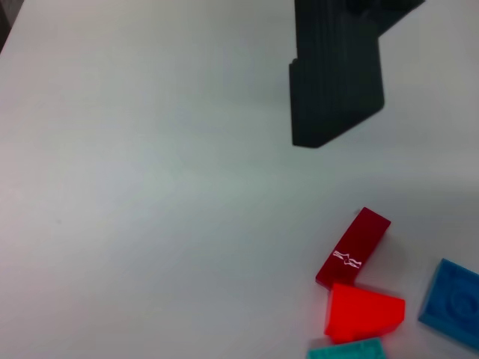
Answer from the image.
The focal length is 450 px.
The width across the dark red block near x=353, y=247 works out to 0.016 m.
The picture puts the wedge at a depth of 0.197 m.
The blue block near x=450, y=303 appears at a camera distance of 0.204 m.
